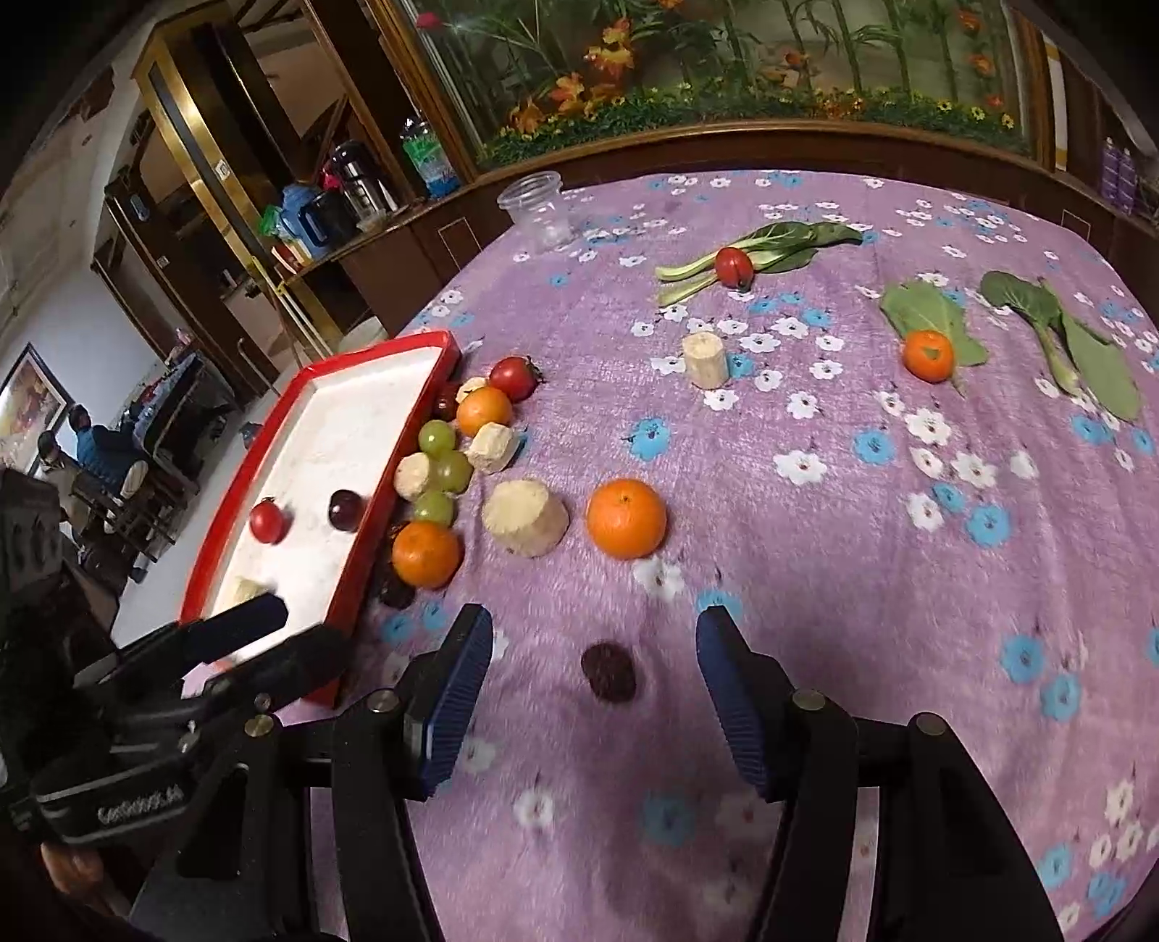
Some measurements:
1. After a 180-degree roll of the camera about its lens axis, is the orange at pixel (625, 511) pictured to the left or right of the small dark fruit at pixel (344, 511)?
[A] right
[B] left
[B]
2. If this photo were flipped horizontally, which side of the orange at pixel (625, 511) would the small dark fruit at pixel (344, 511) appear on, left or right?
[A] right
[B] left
[A]
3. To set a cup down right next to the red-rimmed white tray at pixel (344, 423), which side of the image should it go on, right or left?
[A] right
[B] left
[B]
